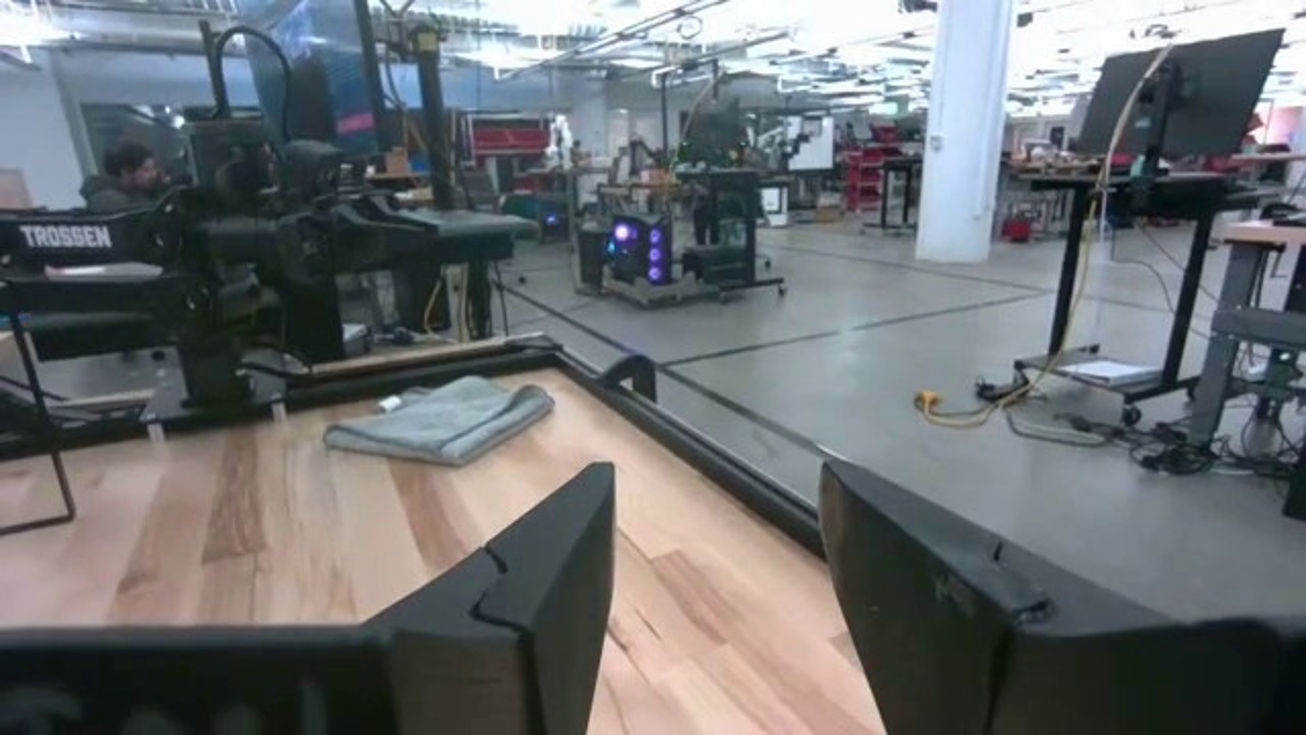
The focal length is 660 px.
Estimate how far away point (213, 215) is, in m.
0.605
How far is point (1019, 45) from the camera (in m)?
5.186
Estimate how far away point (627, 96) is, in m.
5.432
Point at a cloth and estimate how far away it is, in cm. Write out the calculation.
Pixel: (451, 421)
Edge pixels: (343, 449), (552, 400)
Size in the image = √((552 - 343)² + (449 - 400)²) = 215 px
Real size ≈ 19.9 cm
Depth = focal length × real size / size in the image = 660 × 19.9 / 215 = 61.1 cm
